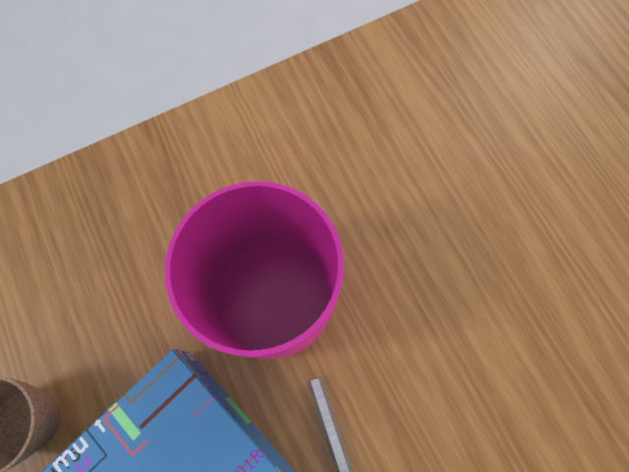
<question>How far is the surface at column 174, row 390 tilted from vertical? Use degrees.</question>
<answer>90</answer>
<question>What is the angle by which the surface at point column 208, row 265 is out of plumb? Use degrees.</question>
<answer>2</answer>
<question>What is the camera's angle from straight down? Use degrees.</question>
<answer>17</answer>
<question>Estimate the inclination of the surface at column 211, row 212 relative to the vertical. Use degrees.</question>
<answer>1</answer>
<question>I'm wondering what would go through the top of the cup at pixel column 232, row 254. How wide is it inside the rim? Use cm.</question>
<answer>7.4</answer>
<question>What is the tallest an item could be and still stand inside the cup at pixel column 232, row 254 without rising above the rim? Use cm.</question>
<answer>8.7</answer>
